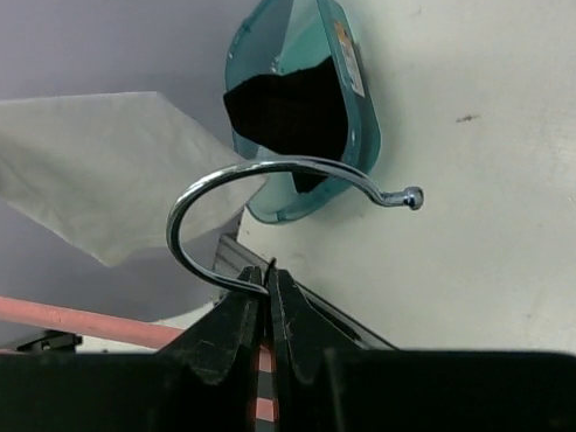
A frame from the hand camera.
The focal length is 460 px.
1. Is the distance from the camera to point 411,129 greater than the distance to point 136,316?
no
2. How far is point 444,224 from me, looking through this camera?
approx. 54.0 cm
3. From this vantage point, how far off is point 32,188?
approx. 42.6 cm
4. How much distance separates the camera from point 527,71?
approx. 47.9 cm
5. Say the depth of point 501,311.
approx. 48.0 cm
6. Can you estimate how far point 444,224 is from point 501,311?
approx. 11.2 cm
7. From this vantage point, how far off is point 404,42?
approx. 60.6 cm
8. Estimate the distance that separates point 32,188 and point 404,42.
approx. 48.1 cm
